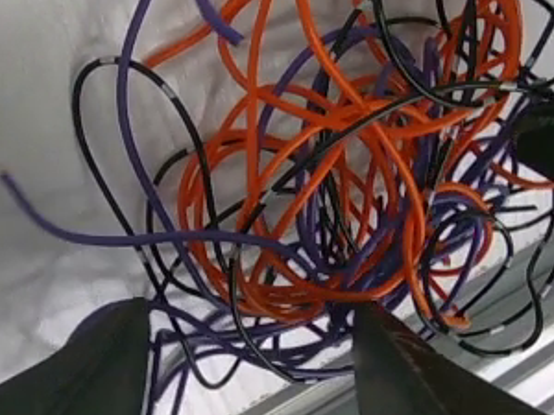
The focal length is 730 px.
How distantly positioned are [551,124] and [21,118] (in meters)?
0.10

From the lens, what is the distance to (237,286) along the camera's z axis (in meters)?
0.16

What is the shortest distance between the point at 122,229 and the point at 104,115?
0.03m

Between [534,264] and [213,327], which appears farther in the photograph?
[534,264]

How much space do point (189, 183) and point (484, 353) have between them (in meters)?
0.14

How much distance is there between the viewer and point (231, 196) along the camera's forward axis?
171 mm

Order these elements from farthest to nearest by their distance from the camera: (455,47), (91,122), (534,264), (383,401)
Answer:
(534,264) > (455,47) > (91,122) > (383,401)

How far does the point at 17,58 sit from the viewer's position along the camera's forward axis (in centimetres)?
13.5

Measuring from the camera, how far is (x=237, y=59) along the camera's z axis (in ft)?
0.52

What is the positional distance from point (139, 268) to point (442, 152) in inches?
2.95

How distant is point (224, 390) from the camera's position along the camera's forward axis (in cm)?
19.5

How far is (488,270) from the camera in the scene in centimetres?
23.5

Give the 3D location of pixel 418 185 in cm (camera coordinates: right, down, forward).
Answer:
(3.0, -0.4, 16.0)

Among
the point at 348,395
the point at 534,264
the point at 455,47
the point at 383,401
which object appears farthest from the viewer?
the point at 534,264

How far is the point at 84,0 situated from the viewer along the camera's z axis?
0.14 meters

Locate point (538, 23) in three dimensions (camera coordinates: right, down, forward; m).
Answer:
(0.071, -0.051, 0.202)

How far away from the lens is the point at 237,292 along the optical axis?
0.17 meters

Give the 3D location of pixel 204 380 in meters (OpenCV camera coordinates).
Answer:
(-0.021, 0.047, 0.189)

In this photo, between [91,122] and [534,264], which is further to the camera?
[534,264]

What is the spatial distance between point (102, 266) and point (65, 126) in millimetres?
35

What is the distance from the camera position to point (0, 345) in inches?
6.12

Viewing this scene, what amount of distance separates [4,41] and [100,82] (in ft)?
0.07

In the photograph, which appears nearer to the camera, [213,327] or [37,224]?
[37,224]
